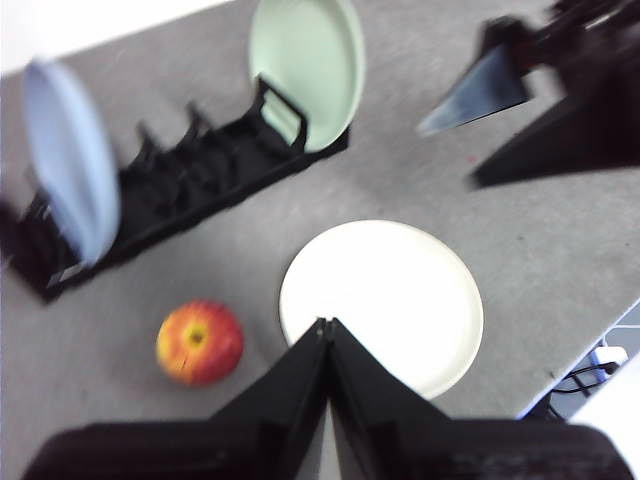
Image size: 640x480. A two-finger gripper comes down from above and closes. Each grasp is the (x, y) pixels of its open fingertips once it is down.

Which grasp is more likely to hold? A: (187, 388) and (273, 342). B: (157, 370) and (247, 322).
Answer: B

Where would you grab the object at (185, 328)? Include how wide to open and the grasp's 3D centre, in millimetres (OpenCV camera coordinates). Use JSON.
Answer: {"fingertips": [[155, 372], [249, 323]], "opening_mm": 90, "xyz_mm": [-111, 96, 412]}

